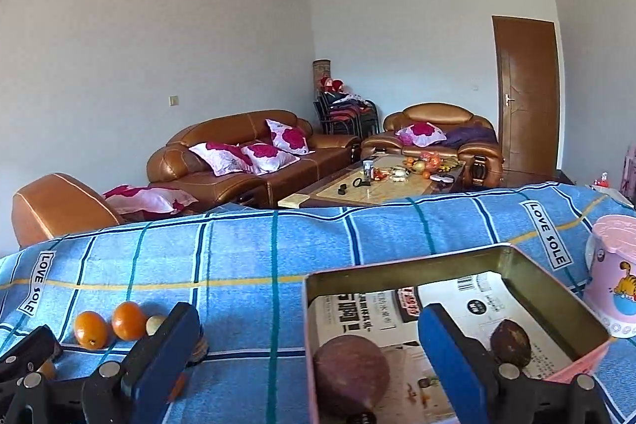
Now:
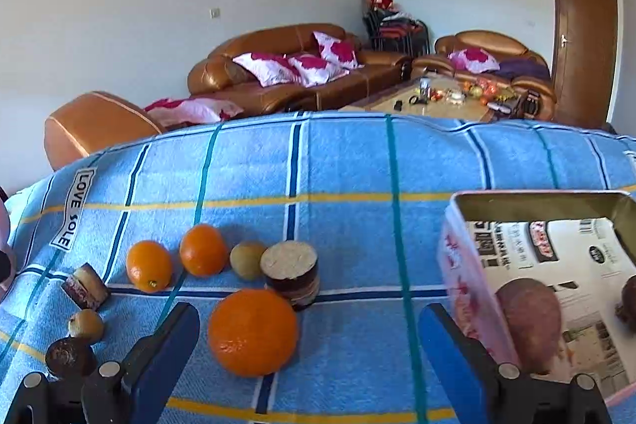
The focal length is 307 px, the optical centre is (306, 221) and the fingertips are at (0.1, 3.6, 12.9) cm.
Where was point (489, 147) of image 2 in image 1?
[361, 229]
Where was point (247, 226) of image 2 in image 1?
[163, 305]
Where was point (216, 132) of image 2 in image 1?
[145, 230]
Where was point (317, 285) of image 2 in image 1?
[205, 348]
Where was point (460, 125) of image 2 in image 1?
[342, 212]
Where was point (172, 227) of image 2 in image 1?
[110, 303]
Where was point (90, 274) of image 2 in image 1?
[48, 334]
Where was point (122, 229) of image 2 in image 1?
[73, 303]
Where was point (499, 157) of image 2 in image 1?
[371, 236]
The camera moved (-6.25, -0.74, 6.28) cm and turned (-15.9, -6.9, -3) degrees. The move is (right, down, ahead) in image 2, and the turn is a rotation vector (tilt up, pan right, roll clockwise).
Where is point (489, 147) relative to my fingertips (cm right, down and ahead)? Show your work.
In image 1: (361, 229)
Lens distortion: too large to triangulate
Depth by eye ≈ 22.2 cm
Right of the camera ≈ 15.6 cm
Down from the camera ≈ -6.3 cm
From the fingertips = (right, down, depth) - fingertips = (15.6, -6.3, 22.2) - (0.1, 3.6, 12.9) = (15.5, -9.9, 9.3) cm
Between the fingers? no
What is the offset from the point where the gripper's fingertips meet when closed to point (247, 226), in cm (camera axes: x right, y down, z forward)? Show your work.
In image 1: (163, 305)
Lens distortion: too large to triangulate
Depth by eye ≈ 23.0 cm
Right of the camera = (x - centre x) × depth / focal length = (247 - 306) × 23.0 / 307 = -4.4 cm
Down from the camera = (y - centre y) × depth / focal length = (226 - 221) × 23.0 / 307 = 0.4 cm
From the fingertips = (right, down, depth) - fingertips = (-4.4, 0.4, 23.0) - (0.1, 3.6, 12.9) = (-4.5, -3.2, 10.1) cm
Between the fingers? no
